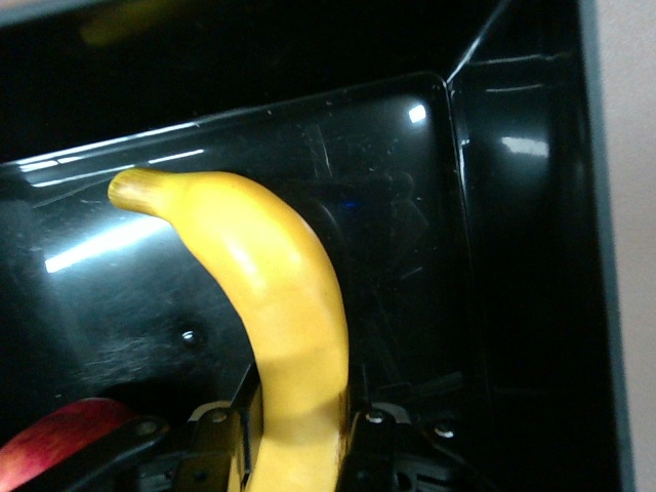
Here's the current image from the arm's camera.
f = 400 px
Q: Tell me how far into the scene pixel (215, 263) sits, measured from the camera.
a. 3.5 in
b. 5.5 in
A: b
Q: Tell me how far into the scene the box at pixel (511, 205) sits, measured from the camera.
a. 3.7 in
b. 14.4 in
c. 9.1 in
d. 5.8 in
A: d
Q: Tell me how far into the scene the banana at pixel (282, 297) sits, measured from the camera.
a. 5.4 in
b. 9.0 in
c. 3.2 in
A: a
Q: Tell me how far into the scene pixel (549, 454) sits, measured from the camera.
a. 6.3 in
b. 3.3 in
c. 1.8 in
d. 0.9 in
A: a
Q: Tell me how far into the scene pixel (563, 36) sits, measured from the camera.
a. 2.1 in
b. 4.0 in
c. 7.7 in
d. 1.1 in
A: b
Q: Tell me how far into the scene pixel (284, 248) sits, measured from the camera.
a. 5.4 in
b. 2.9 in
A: a
